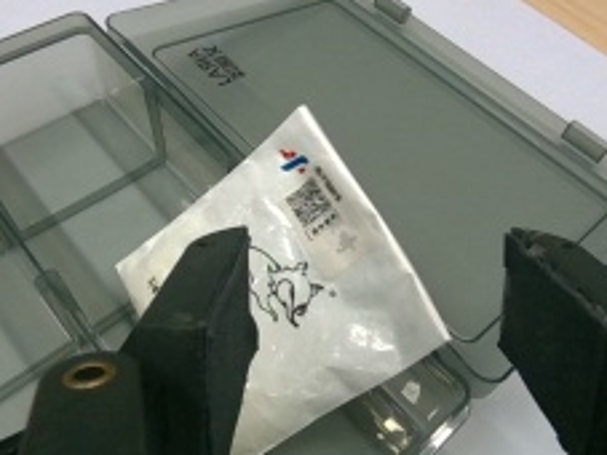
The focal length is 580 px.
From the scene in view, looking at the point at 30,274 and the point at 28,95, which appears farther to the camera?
the point at 28,95

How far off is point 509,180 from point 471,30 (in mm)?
103

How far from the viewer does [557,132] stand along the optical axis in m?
0.248

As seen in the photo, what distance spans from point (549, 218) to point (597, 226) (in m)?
0.019

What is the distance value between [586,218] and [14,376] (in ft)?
0.693

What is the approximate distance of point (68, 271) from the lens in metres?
0.204

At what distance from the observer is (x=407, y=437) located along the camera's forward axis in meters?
0.176

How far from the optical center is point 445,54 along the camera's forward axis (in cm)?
27.2

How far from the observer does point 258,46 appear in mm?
261

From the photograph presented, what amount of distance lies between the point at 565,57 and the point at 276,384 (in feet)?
0.758

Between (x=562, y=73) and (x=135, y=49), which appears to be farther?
(x=562, y=73)

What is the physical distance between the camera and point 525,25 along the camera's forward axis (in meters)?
0.303

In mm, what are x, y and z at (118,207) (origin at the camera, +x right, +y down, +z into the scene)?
(-69, -7, 220)

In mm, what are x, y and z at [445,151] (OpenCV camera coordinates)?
(60, -32, 242)

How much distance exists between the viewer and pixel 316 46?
0.272 m

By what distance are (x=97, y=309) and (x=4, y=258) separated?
0.130 ft

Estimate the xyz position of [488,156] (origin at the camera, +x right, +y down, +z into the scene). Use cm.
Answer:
(7.8, -3.0, 24.1)

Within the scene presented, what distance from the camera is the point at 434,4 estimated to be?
1.010 ft

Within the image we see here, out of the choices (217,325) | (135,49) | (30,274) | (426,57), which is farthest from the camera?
(426,57)

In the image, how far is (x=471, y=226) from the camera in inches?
8.67

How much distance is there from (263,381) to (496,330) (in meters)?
0.084

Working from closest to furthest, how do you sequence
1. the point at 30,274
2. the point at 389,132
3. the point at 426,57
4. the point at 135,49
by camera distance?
the point at 30,274 < the point at 135,49 < the point at 389,132 < the point at 426,57

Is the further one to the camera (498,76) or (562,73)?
(562,73)
